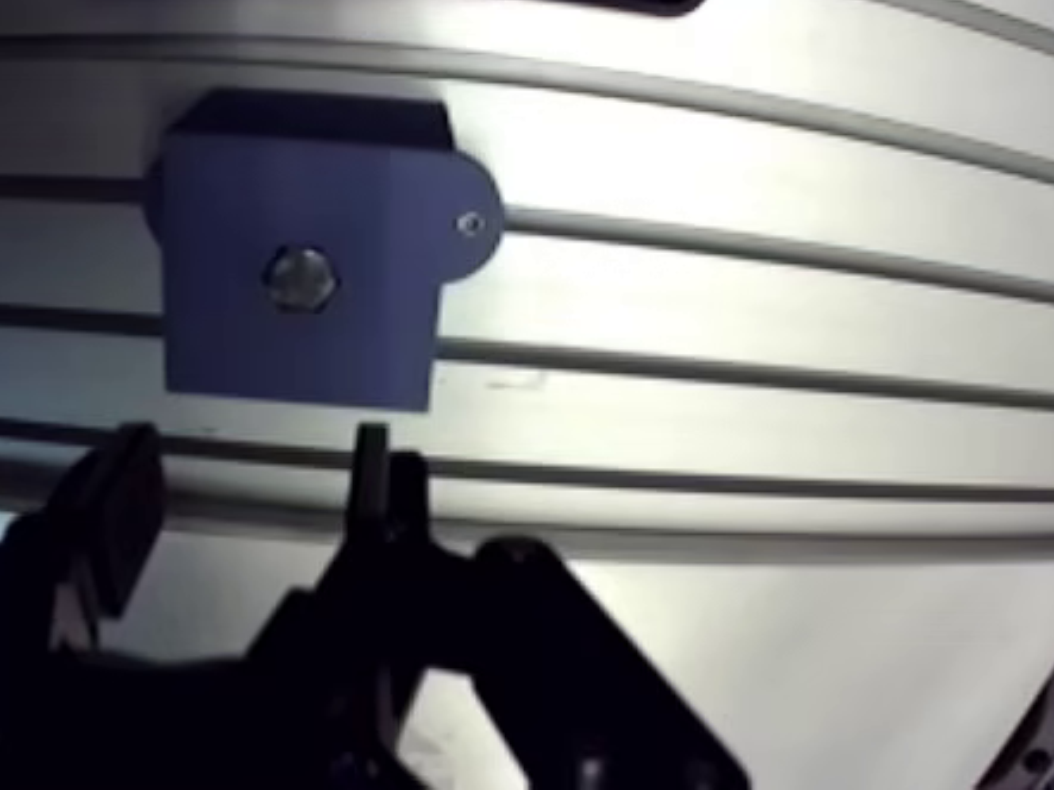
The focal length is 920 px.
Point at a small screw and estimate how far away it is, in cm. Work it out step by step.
Pixel: (298, 279)
Edges: (280, 309), (320, 250)
Apparent size = sqrt((320 - 280)^2 + (309 - 250)^2) = 71 px
Physical size: about 1.9 cm
Depth = focal length * physical size / apparent size = 920 * 1.9 / 71 = 24.6 cm
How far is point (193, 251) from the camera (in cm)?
22.9
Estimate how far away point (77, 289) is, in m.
0.31
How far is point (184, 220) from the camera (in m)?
0.23
